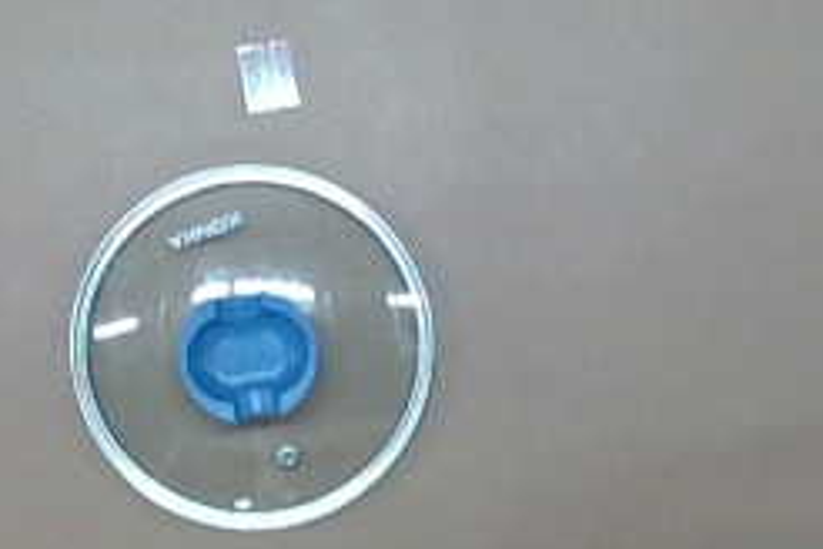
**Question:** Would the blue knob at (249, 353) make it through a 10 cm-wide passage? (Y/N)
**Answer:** Y

